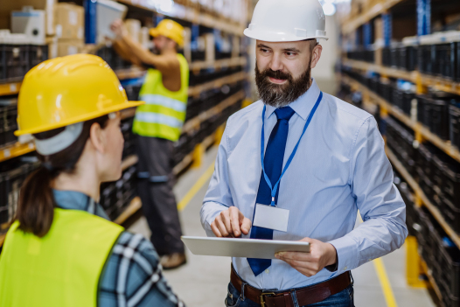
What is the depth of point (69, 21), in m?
3.994
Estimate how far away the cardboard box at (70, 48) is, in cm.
405.5
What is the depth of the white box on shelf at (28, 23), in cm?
368.0
